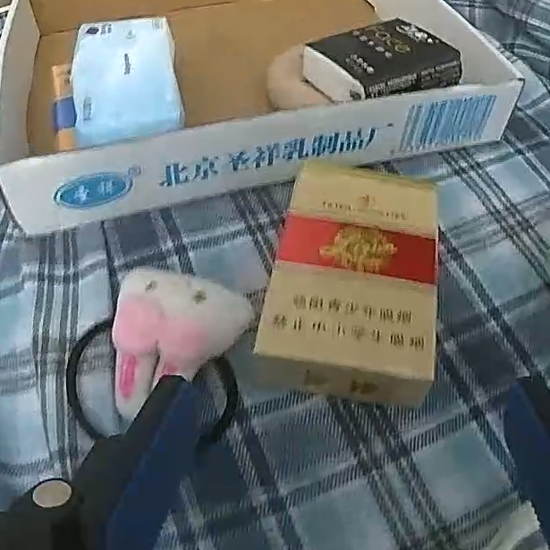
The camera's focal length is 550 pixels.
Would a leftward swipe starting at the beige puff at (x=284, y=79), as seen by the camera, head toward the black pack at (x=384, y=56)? no
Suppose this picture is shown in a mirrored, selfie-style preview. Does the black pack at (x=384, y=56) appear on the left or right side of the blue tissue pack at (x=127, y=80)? left
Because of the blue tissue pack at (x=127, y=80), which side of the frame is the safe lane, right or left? right
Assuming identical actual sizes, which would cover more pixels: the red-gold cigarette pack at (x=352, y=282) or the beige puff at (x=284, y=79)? the red-gold cigarette pack
